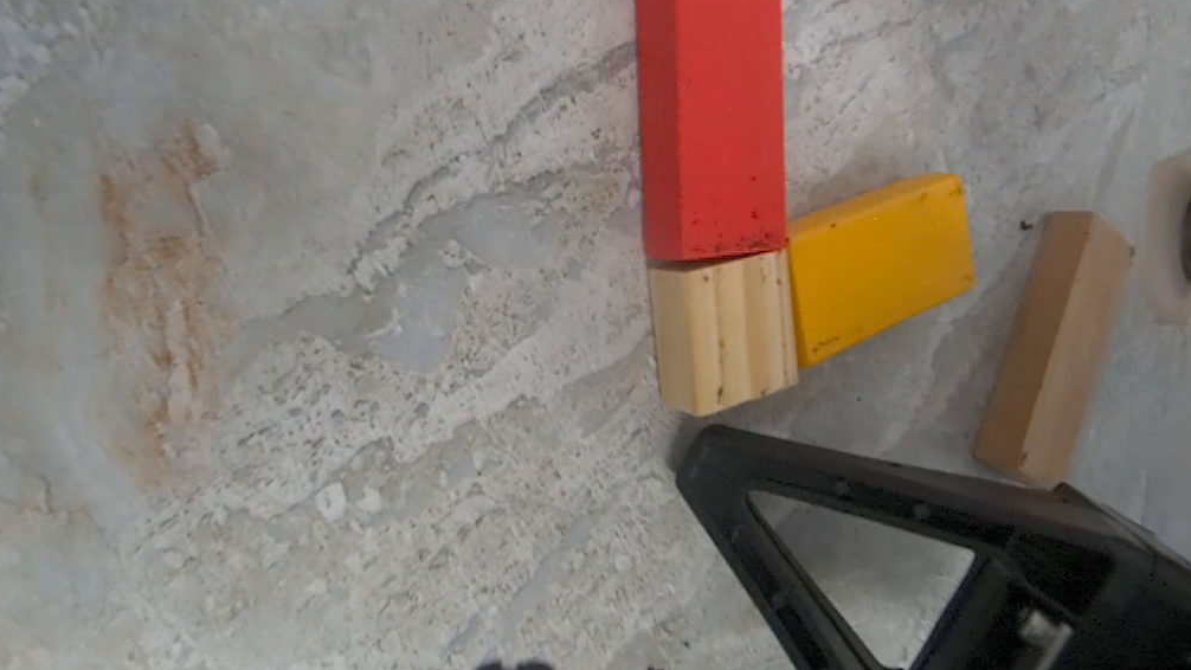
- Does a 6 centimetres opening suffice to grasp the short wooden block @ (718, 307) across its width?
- Yep.
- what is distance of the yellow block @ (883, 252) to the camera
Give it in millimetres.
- 192 millimetres, roughly.
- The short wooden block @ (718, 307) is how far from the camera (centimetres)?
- 17.1 centimetres from the camera.
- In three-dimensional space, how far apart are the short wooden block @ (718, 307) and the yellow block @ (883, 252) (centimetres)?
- About 5.1 centimetres, straight-line.
